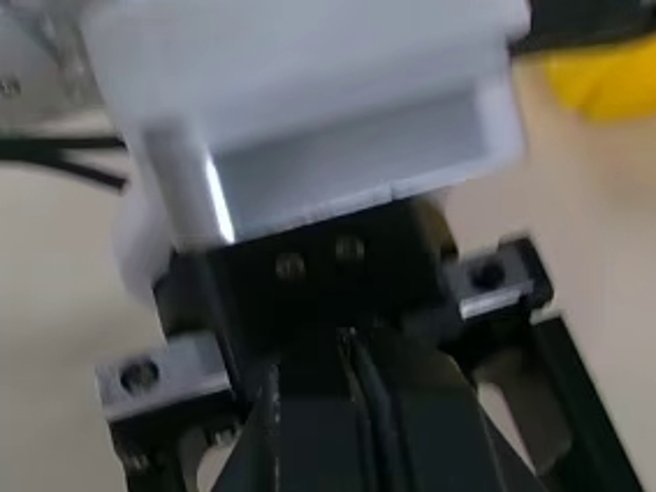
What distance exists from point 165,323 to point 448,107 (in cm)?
6.9

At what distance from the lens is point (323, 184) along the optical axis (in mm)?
112

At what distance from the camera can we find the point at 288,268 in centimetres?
12.7

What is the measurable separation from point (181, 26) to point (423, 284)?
0.051 meters

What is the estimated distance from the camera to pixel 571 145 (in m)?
0.329

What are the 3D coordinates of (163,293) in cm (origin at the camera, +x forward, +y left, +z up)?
(16.4, 3.0, -0.9)

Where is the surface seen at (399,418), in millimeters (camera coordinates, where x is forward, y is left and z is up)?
(72, -6, -14)

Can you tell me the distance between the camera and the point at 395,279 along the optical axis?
0.132 meters

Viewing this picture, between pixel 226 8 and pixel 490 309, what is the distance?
61 millimetres

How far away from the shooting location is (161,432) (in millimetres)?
137

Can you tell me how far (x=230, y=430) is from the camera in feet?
0.467

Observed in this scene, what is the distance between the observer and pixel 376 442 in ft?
0.235

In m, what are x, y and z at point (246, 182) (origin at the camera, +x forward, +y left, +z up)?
(0.111, 0.010, 0.008)

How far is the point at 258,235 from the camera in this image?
0.119 m

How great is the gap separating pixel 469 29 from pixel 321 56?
0.018 m

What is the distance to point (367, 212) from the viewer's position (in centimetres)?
13.0
